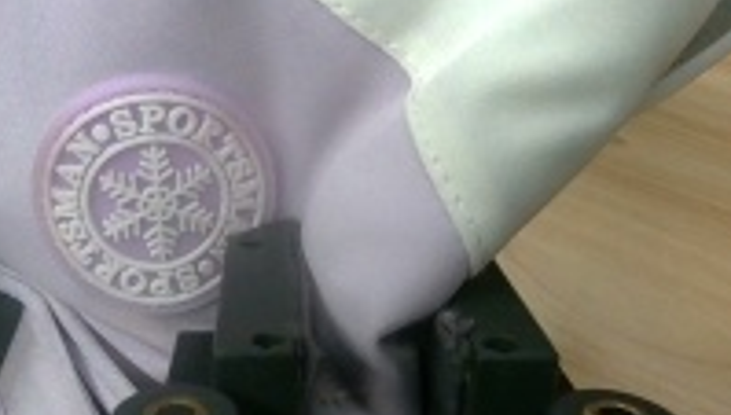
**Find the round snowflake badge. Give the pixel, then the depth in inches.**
column 156, row 200, 3.7 inches

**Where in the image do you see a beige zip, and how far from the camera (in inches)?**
There isn't a beige zip in this view.

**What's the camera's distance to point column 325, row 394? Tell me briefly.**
Roughly 3.4 inches.

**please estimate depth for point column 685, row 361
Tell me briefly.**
Looks like 10.1 inches.

